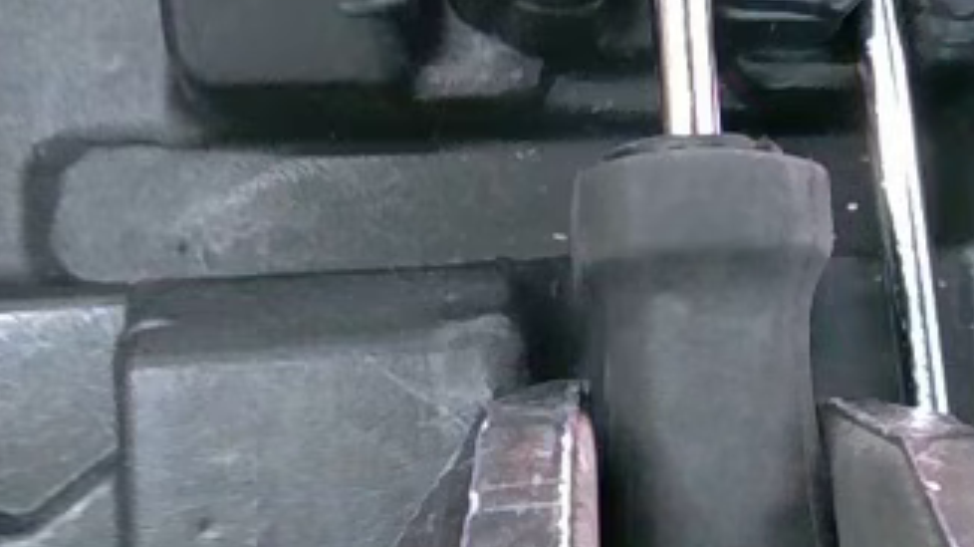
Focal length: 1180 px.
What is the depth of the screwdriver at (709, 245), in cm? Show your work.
Actual size ≈ 2.0 cm
Endpoints: (573, 252), (833, 239)
Apparent size = √((833 − 573)² + (252 − 239)²) = 260 px
Depth = focal length × actual size / apparent size = 1180 × 2.0 / 260 = 9.1 cm
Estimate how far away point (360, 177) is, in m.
0.119
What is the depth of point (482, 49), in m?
0.116
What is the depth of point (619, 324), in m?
0.091
